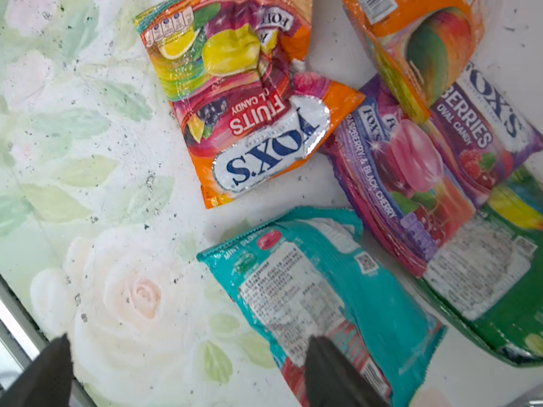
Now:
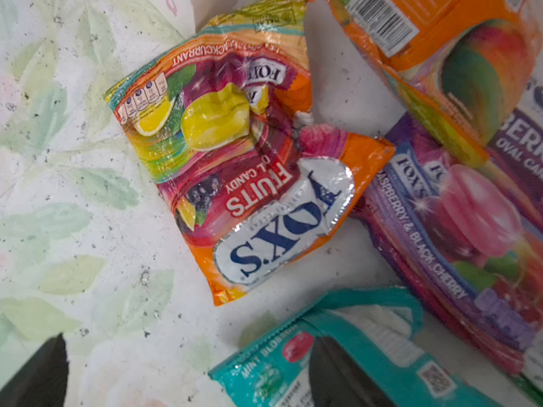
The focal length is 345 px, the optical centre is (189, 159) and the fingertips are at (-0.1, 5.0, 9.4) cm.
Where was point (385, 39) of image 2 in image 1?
[372, 9]
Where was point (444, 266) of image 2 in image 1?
[384, 193]
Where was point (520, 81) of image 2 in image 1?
[462, 61]
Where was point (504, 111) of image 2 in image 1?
[446, 82]
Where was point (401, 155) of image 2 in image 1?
[367, 107]
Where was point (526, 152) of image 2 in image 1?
[456, 117]
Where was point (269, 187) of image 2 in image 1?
[266, 114]
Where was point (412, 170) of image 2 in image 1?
[373, 119]
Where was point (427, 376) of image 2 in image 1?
[360, 259]
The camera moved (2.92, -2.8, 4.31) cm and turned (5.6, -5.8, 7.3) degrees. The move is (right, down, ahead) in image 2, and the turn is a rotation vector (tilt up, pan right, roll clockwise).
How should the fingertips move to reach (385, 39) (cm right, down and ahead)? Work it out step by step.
In image 1: (372, 9)
Lens distortion: small, but non-square pixels can throw off triangulation
Estimated depth ≈ 17.7 cm
Right of the camera ≈ 10.1 cm
Down from the camera ≈ -5.8 cm
From the fingertips = (right, down, depth) − fingertips = (10.1, -5.8, 17.7) − (-0.1, 5.0, 9.4) = (10.2, -10.8, 8.3) cm
Between the fingers? no
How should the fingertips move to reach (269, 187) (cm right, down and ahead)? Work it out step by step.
In image 1: (266, 114)
Lens distortion: small, but non-square pixels can throw off triangulation
Estimated depth ≈ 18.6 cm
Right of the camera = (x − centre x) × depth / focal length = (269 − 189) × 18.6 / 345 = 4.3 cm
Down from the camera = (y − centre y) × depth / focal length = (187 − 159) × 18.6 / 345 = 1.5 cm
From the fingertips = (right, down, depth) − fingertips = (4.3, 1.5, 18.6) − (-0.1, 5.0, 9.4) = (4.4, -3.5, 9.2) cm
Between the fingers? no
